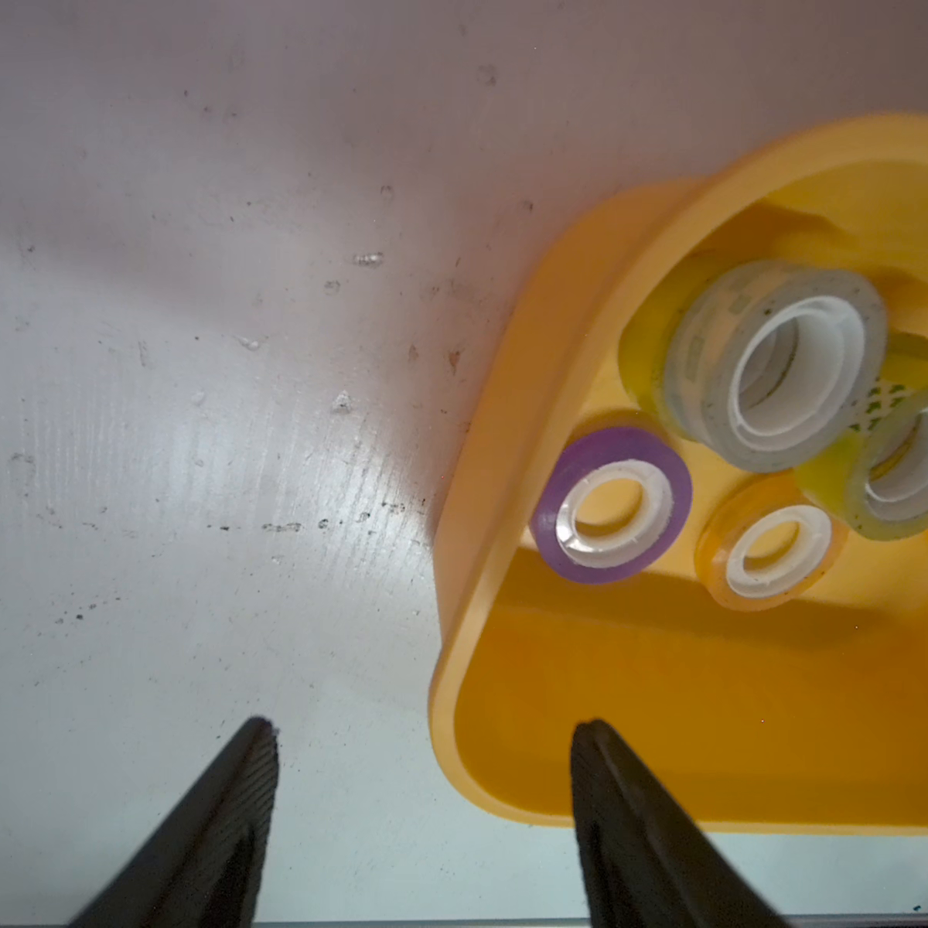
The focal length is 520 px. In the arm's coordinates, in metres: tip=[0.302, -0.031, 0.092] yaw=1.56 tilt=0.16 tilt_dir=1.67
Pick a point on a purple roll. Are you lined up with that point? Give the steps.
Purple roll: at (622, 452)
Where the gripper would land: (377, 508)
Offset right in the picture ~ 0.076 m
Offset up in the picture ~ 0.018 m
Picture right, in the arm's axes = (cos(yaw), sin(yaw)) = (cos(1.56), sin(1.56)) = (0.011, 1.000)
Picture up, in the arm's axes = (-sin(yaw), cos(yaw)) = (-1.000, 0.011)
Move = offset right * picture right + offset up * picture up = 0.076 * (0.011, 1.000) + 0.018 * (-1.000, 0.011) = (-0.017, 0.076) m
Target = tip + move = (0.302, -0.031) + (-0.017, 0.076) = (0.285, 0.045) m
Length of the move = sqrt((-0.017)**2 + 0.076**2) = 0.078 m
Lined up (within 0.02 m)? 0.078 >= 0.02, so no
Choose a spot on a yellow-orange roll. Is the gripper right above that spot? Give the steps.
Yellow-orange roll: at (746, 581)
Where the gripper would land: (377, 508)
Offset right in the picture ~ 0.138 m
Offset up in the picture ~ -0.039 m
Picture right, in the arm's axes = (cos(yaw), sin(yaw)) = (cos(1.56), sin(1.56)) = (0.011, 1.000)
Picture up, in the arm's axes = (-sin(yaw), cos(yaw)) = (-1.000, 0.011)
Move = offset right * picture right + offset up * picture up = 0.138 * (0.011, 1.000) + (-0.039) * (-1.000, 0.011) = (0.041, 0.138) m
Target = tip + move = (0.302, -0.031) + (0.041, 0.138) = (0.343, 0.107) m
Length of the move = sqrt(0.041**2 + 0.138**2) = 0.144 m
Lined up (within 0.02 m)? 0.144 >= 0.02, so no
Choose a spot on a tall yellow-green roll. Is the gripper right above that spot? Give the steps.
Tall yellow-green roll: at (901, 469)
Where the gripper would land: (377, 508)
Offset right in the picture ~ 0.156 m
Offset up in the picture ~ 0.016 m
Picture right, in the arm's axes = (cos(yaw), sin(yaw)) = (cos(1.56), sin(1.56)) = (0.011, 1.000)
Picture up, in the arm's axes = (-sin(yaw), cos(yaw)) = (-1.000, 0.011)
Move = offset right * picture right + offset up * picture up = 0.156 * (0.011, 1.000) + 0.016 * (-1.000, 0.011) = (-0.014, 0.156) m
Target = tip + move = (0.302, -0.031) + (-0.014, 0.156) = (0.288, 0.125) m
Length of the move = sqrt((-0.014)**2 + 0.156**2) = 0.157 m
Lined up (within 0.02 m)? 0.157 >= 0.02, so no
